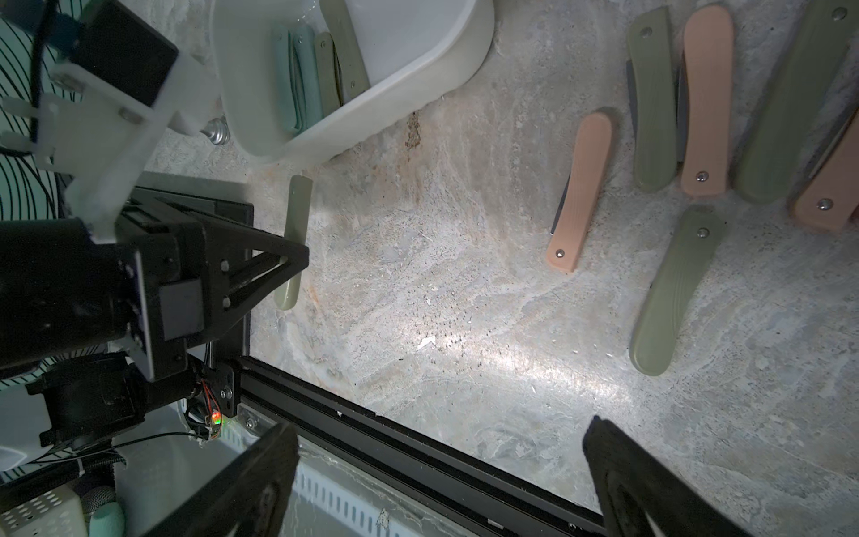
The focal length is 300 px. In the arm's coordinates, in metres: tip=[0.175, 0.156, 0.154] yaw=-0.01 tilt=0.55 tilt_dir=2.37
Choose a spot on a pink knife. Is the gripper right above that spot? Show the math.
Pink knife: at (581, 195)
Spot straight below the gripper: (517, 317)
Offset right in the image ≈ 0.041 m
Offset up in the image ≈ 0.084 m
Image right, in the arm's axes = (cos(yaw), sin(yaw)) = (cos(-0.01), sin(-0.01)) = (1.000, -0.010)
Image up, in the arm's axes = (-sin(yaw), cos(yaw)) = (0.010, 1.000)
Move = offset right × image right + offset up × image up = 0.041 × (1.000, -0.010) + 0.084 × (0.010, 1.000) = (0.042, 0.084) m
Target = tip + move = (0.175, 0.156) + (0.042, 0.084) = (0.217, 0.240) m
Length of the move = √(0.042² + 0.084²) = 0.094 m
Lined up (within 0.02 m)? 0.094 ≥ 0.02, so no
